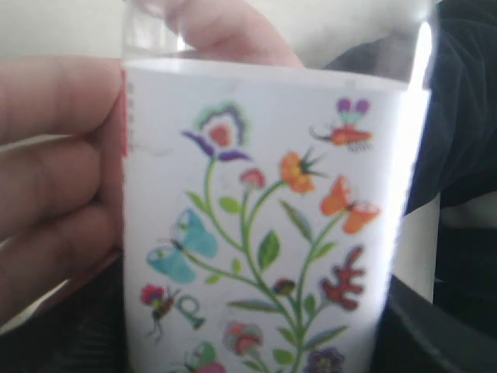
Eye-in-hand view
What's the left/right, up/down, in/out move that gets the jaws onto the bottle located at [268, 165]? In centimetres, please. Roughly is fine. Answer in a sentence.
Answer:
I'd say 0 centimeters to the right, 5 centimeters up and 4 centimeters back.
